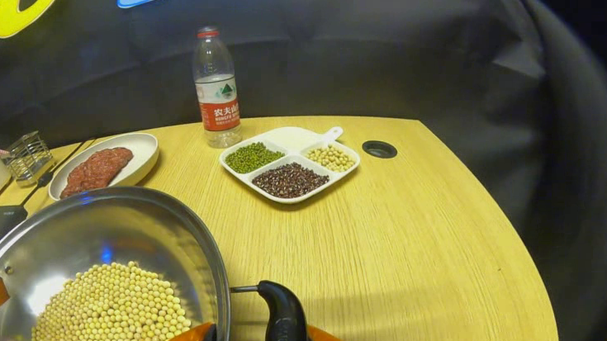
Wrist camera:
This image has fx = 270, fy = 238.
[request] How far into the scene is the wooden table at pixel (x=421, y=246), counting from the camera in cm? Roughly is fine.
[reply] 24 cm.
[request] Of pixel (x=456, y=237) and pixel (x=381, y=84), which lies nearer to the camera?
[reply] Should be pixel (x=456, y=237).
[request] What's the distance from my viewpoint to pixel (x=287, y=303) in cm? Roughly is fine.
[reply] Pixel (x=287, y=303) sits about 12 cm away.
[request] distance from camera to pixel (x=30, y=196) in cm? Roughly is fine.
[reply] Roughly 29 cm from the viewpoint.
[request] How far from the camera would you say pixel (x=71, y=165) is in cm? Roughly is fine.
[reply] 35 cm or so.
